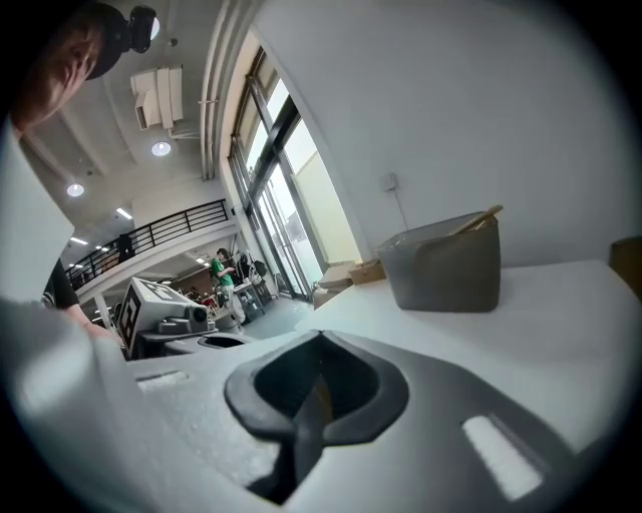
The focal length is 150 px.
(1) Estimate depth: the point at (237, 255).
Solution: 429.2 cm.
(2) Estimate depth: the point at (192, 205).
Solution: 379.8 cm.
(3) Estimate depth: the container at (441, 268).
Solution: 33.8 cm.
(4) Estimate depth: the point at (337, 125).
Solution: 82.3 cm.
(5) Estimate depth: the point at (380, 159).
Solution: 73.4 cm.
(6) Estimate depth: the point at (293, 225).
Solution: 233.5 cm.
